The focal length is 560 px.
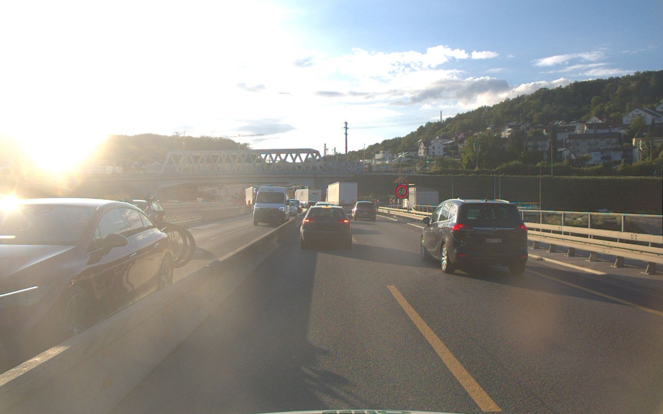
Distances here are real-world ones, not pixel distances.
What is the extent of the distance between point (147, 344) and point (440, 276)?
825 cm

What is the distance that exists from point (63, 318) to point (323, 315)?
3.37m

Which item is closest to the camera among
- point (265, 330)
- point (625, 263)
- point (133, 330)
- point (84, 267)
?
point (133, 330)

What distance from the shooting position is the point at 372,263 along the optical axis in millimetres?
14511

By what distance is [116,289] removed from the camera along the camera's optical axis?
641 cm

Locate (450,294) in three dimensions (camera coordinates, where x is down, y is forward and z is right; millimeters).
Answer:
(1500, 9609, 1949)

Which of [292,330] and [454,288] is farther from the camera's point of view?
[454,288]

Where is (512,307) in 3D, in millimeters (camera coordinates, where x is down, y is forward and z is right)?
(1496, 8408, 2646)

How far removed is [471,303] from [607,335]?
2.38 meters

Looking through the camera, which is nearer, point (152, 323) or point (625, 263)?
point (152, 323)

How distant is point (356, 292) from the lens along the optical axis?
970 cm

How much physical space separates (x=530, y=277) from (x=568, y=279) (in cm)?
76

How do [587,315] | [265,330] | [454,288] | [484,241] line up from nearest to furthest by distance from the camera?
[265,330] → [587,315] → [454,288] → [484,241]

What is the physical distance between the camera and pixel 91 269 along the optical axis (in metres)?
5.84

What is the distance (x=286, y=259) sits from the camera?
1499 cm

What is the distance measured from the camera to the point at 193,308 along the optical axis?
6.72 meters

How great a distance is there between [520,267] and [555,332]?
215 inches

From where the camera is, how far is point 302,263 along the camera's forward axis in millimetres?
14177

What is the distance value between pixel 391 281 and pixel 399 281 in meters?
0.19

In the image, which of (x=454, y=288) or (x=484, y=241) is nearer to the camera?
(x=454, y=288)

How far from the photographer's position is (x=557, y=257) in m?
15.9

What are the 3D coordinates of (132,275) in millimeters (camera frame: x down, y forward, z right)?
(839, 6805, -2498)

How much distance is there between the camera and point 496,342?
249 inches
